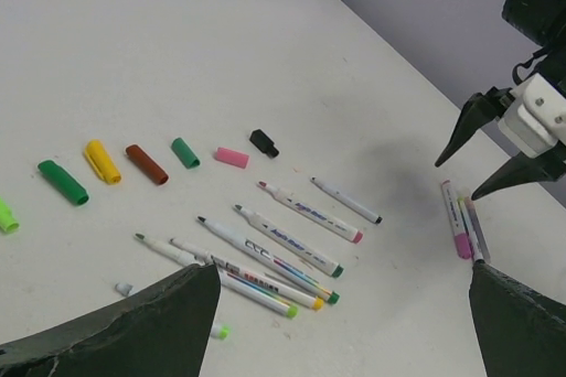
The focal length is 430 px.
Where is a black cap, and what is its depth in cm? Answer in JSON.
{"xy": [264, 143], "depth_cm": 44.6}
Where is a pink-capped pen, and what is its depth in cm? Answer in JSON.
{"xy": [459, 234], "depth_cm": 50.5}
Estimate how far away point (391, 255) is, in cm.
44.0
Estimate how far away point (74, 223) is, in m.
0.311
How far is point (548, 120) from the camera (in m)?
0.334
